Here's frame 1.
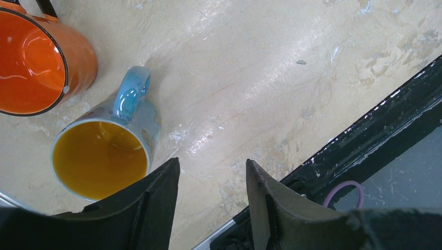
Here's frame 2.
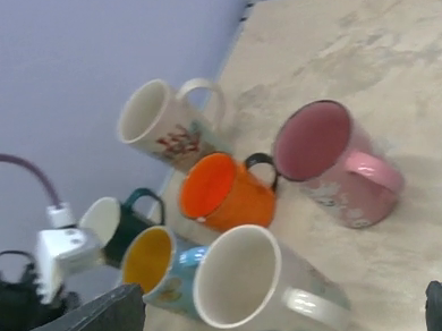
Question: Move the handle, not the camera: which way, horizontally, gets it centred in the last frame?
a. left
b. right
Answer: a

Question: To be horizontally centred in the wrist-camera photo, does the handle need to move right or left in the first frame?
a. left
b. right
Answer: b

